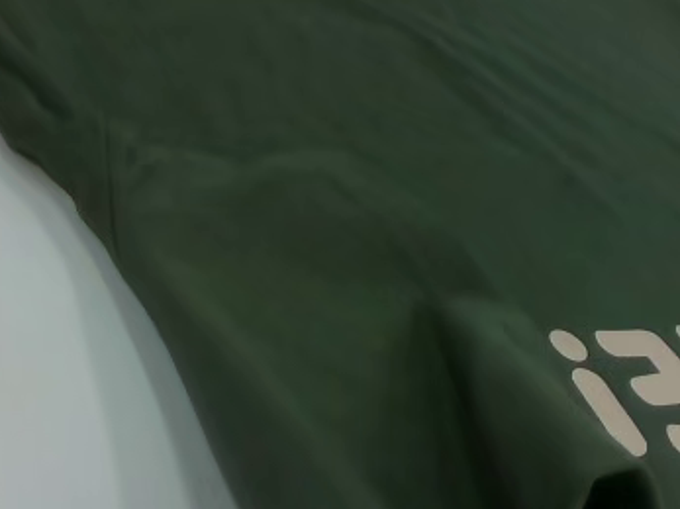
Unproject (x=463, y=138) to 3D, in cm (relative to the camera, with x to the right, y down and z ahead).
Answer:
(4.7, -4.5, 46.4)

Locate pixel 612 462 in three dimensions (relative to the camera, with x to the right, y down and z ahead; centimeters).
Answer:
(6.0, 4.6, 26.5)

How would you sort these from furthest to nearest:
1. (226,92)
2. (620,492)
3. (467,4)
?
(467,4), (226,92), (620,492)

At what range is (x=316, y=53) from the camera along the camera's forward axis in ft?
1.539

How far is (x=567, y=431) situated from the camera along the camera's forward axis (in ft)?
0.902

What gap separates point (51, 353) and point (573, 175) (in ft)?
0.847

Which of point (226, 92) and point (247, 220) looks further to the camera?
point (226, 92)

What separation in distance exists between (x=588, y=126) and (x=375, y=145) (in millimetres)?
136

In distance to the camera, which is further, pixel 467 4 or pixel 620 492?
pixel 467 4

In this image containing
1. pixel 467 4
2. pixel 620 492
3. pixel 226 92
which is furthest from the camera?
pixel 467 4

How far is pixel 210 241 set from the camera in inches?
13.25

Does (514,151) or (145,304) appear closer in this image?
(145,304)

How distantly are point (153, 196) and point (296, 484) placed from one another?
11.2cm

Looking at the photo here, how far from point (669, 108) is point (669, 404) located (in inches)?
9.80

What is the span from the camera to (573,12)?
638mm

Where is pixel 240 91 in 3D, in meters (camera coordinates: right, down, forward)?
(-0.035, -0.057, 0.420)

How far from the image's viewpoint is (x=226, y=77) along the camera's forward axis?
424 mm

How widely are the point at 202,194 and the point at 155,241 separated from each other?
3.3 cm

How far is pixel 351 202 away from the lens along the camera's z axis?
0.385 meters

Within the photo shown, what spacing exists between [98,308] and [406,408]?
84mm

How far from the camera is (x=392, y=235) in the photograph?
37.8cm

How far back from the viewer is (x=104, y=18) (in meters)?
0.422

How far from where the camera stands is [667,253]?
1.505 ft
